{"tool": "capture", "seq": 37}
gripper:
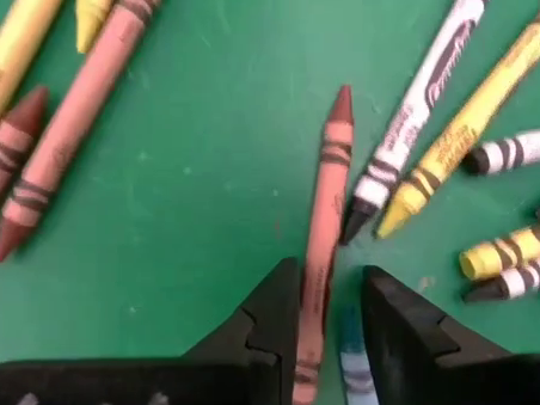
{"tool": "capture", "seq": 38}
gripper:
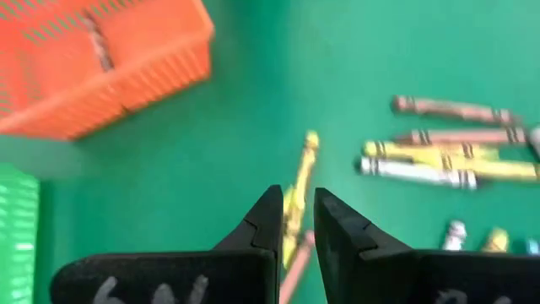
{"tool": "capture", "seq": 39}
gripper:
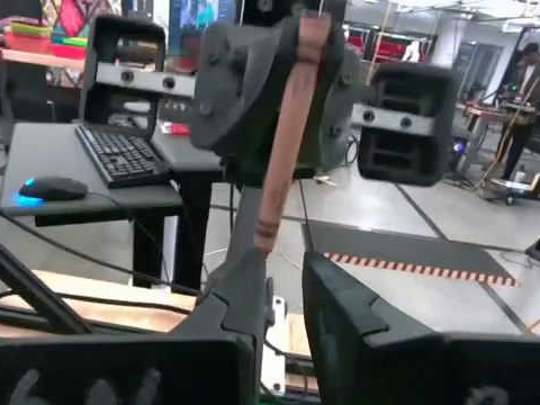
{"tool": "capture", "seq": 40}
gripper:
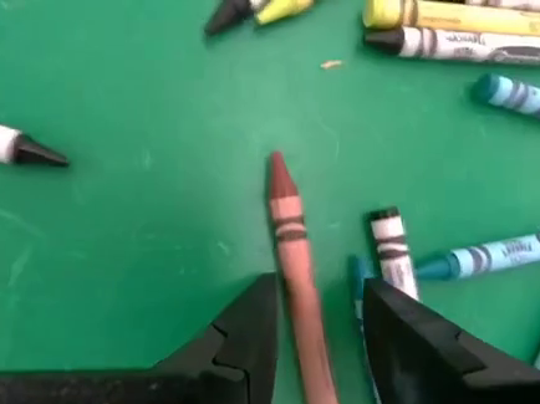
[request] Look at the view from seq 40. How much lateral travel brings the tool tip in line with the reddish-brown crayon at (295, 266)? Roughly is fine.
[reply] left by 1cm
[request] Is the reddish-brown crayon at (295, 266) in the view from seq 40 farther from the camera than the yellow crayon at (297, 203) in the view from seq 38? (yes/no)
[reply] no
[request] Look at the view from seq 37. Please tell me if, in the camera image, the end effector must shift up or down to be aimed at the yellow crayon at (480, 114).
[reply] up
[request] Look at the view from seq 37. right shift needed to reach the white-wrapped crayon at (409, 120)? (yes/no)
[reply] yes
